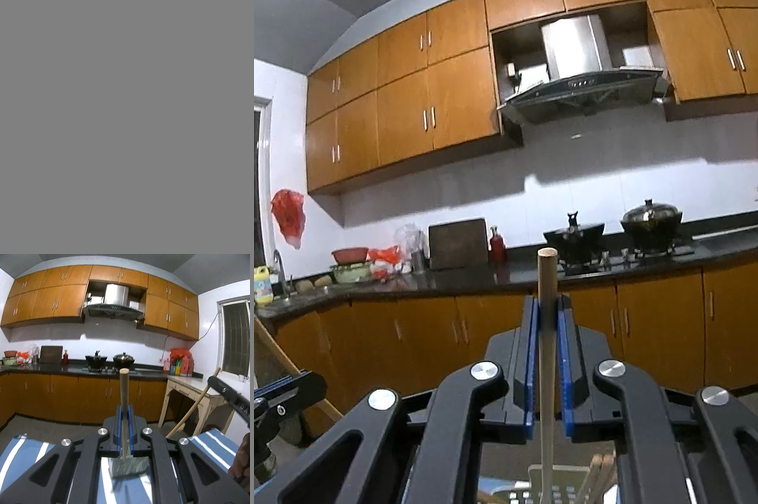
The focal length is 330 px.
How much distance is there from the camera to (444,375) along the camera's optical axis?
67.72 inches

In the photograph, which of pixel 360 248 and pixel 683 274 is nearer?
pixel 683 274

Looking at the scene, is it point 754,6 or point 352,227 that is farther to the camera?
point 352,227

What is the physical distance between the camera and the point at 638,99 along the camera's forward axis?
1614 millimetres

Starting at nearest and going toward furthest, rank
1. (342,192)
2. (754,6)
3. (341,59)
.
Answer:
(754,6), (341,59), (342,192)

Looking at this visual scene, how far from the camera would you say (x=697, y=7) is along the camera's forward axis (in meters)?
1.18

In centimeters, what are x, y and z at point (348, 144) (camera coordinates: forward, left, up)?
(201.9, 109.4, 69.4)

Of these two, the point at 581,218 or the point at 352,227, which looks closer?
the point at 581,218

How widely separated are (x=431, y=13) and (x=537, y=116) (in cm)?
101.7

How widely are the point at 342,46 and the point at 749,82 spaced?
9.062 ft

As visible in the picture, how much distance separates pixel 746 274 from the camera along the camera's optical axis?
1147 mm

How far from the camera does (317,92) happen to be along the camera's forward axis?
2.11 m

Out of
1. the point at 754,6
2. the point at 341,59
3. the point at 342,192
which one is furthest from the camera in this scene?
the point at 342,192

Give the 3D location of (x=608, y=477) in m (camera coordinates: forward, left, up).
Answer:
(0.195, -0.068, -0.168)

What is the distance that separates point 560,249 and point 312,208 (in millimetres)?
1943

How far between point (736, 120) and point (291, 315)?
2.73 metres

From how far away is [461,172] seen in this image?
215.5 cm

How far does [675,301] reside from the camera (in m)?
1.27

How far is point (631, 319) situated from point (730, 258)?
0.50 metres

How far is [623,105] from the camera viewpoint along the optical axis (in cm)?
172.6

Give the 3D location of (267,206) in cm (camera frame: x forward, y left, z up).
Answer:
(188.4, 169.6, 26.6)

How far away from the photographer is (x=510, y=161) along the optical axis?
203.1 centimetres

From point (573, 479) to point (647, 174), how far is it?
70.03 inches
